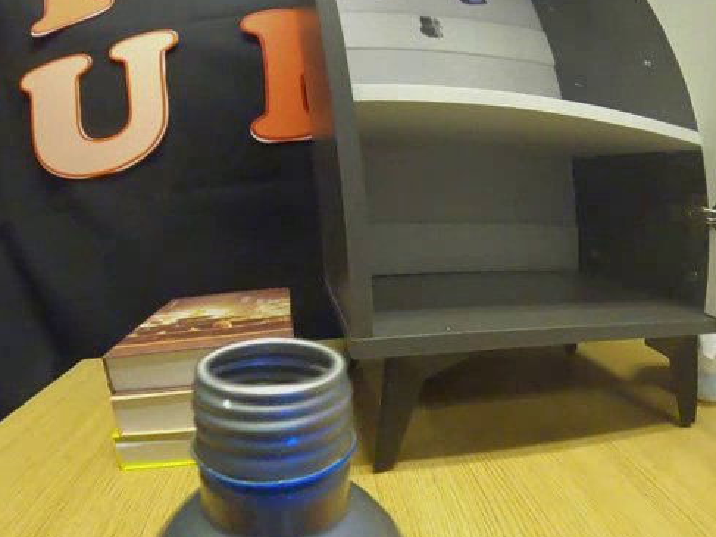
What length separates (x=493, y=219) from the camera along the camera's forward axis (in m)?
0.640

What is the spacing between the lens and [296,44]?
758 mm

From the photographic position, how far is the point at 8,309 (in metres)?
0.766

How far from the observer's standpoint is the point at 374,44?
0.617m

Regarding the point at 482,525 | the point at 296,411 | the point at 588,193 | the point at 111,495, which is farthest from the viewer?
the point at 588,193

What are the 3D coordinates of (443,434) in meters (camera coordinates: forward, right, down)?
(0.439, 0.088, 0.181)

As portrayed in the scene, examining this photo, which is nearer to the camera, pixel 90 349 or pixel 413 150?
pixel 413 150

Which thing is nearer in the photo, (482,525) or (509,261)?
(482,525)

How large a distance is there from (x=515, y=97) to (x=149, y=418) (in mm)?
452

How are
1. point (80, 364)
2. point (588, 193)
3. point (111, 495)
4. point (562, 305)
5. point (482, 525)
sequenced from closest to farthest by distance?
point (482, 525) → point (111, 495) → point (562, 305) → point (588, 193) → point (80, 364)

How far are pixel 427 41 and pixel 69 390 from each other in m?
0.797

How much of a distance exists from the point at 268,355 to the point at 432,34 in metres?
0.695

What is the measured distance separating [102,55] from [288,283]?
0.634 m

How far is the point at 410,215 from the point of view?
62.5 centimetres

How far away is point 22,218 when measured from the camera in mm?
752

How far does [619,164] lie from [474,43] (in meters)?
0.289

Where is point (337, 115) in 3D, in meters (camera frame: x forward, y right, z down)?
(0.322, -0.011, -0.124)

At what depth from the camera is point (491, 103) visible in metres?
0.341

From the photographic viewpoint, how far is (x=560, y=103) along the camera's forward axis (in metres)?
0.349

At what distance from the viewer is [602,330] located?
0.374m

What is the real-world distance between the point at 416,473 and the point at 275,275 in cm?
51.4

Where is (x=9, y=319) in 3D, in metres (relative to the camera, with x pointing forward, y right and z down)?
(0.767, -0.691, 0.077)

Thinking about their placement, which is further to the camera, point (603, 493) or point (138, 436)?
point (138, 436)
